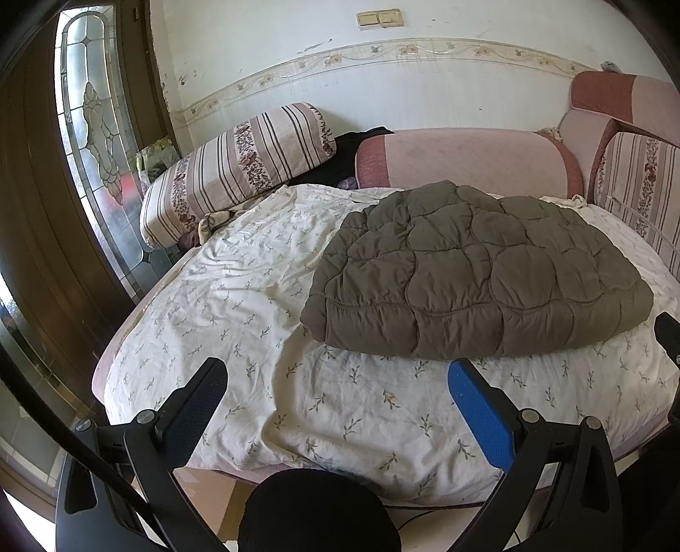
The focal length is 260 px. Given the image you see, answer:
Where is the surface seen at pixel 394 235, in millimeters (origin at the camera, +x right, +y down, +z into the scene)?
(81, -71, 372)

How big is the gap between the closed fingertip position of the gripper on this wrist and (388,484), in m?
0.17

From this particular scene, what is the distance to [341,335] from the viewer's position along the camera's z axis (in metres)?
0.29

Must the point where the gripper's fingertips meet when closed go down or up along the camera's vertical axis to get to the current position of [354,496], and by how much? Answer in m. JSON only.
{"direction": "down", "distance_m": 0.152}

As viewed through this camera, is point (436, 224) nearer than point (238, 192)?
Yes

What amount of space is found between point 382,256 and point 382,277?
51mm

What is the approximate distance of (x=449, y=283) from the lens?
27.1 centimetres

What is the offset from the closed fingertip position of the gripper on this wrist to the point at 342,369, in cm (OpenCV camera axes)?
(0.5, 7.1, 18.4)

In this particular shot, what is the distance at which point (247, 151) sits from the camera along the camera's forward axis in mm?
741

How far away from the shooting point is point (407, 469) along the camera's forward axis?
199 millimetres

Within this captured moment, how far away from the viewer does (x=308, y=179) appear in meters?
0.84

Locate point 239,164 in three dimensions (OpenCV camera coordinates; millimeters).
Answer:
(-317, -384, 734)

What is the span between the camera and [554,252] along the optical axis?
0.900 ft

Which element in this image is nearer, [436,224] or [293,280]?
[436,224]

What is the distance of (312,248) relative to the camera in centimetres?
58.2

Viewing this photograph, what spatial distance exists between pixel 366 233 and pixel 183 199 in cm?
69.7

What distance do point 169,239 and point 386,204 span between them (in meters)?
0.81

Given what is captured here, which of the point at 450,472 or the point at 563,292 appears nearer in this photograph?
the point at 450,472

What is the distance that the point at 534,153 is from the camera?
60.0 cm

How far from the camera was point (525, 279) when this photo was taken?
9.72 inches

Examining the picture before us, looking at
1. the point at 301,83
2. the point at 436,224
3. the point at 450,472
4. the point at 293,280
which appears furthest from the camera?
the point at 301,83

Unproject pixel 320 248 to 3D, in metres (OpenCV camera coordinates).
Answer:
(-0.040, -0.079, 0.578)

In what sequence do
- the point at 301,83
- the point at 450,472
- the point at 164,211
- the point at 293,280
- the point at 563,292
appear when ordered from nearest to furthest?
the point at 450,472 < the point at 563,292 < the point at 293,280 < the point at 164,211 < the point at 301,83

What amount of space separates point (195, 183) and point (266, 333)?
676mm

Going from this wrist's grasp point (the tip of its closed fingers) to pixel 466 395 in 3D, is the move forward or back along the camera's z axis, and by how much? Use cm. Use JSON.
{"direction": "back", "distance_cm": 4.0}

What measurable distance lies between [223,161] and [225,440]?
0.83 meters

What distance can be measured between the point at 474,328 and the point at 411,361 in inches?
3.61
